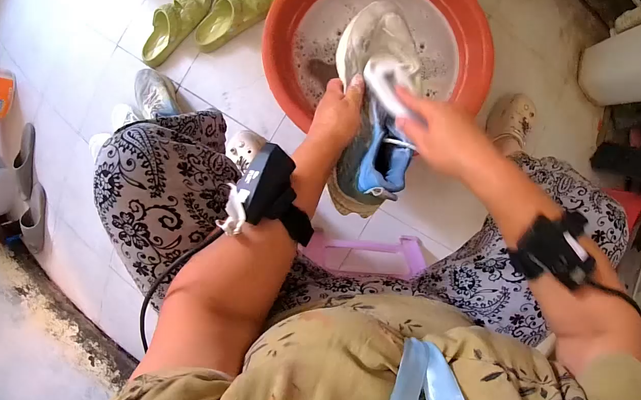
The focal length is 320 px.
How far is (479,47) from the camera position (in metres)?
0.535

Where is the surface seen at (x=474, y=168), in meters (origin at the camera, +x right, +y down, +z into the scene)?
(0.140, -0.028, 0.263)

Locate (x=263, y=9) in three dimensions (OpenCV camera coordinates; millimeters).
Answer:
(-155, -453, 650)

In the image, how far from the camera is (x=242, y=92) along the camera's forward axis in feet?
2.377

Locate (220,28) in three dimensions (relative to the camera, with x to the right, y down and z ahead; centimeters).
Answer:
(-26.5, -41.8, 67.4)

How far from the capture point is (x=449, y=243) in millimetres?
745

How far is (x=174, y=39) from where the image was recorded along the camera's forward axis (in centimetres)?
66.8

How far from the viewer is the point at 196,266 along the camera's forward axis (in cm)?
25.4

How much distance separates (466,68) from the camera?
581mm

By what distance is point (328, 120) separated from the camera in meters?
0.346

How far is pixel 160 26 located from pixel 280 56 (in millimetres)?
408

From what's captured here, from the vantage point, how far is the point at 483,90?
1.754 feet

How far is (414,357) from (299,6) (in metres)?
0.642

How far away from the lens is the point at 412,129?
1.045 feet

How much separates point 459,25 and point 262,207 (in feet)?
1.954

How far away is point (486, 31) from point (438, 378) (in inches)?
25.10

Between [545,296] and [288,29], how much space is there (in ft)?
2.081

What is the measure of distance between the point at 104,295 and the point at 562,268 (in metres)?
1.071
